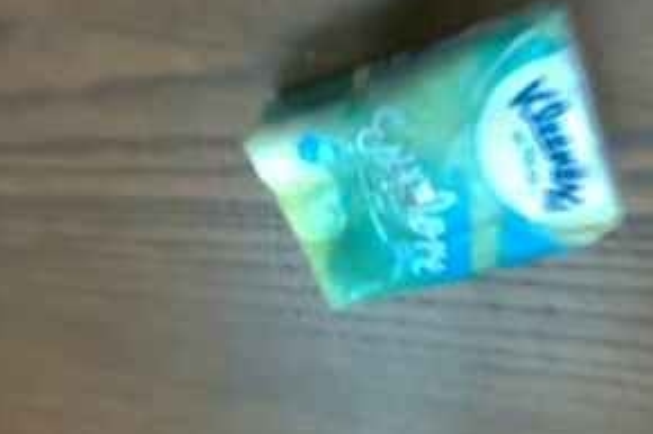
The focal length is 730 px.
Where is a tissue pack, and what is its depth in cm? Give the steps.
Position in the image: (435, 185)
Opposite edges: (282, 210), (594, 114)
Size in pixels = sqrt((594 - 282)**2 + (210 - 114)**2) = 326 px
Real size ~ 7.1 cm
Distance from the camera = focal length * real size / size in pixels = 730 * 7.1 / 326 = 15.9 cm
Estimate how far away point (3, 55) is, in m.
0.198
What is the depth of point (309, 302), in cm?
21.9
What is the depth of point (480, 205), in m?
0.159
